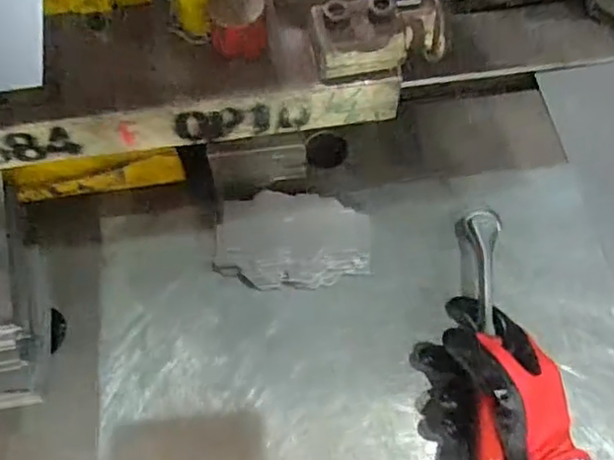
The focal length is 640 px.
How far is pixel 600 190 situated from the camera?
1.827 feet

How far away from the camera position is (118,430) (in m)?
0.47

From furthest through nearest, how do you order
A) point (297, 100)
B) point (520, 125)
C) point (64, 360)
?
point (520, 125), point (64, 360), point (297, 100)

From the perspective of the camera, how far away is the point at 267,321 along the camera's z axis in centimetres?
50.6

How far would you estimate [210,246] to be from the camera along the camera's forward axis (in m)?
0.53

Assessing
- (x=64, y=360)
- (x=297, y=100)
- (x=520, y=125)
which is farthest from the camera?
(x=520, y=125)

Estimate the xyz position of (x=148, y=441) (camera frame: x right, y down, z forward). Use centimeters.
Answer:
(-11.7, 15.7, 46.7)

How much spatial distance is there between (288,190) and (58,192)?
18.9cm

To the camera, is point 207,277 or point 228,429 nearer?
point 228,429

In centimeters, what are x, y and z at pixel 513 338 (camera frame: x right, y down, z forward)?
(14.8, 7.8, 46.1)

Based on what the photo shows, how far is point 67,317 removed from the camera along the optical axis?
524 mm

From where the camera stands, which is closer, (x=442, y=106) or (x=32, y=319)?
(x=32, y=319)

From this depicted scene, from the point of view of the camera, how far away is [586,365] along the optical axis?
1.616 feet

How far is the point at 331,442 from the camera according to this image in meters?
0.47

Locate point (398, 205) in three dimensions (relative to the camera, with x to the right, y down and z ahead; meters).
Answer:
(0.077, -0.020, 0.545)

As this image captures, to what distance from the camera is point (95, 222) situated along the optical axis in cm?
55.2

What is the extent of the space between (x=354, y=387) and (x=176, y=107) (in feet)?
0.81

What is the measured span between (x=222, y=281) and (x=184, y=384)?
0.09 m

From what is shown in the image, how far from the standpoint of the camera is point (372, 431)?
473 mm

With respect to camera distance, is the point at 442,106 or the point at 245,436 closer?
the point at 245,436

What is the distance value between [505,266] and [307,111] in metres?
0.21

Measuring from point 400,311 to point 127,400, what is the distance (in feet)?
0.73

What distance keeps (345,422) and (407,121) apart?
0.28 metres
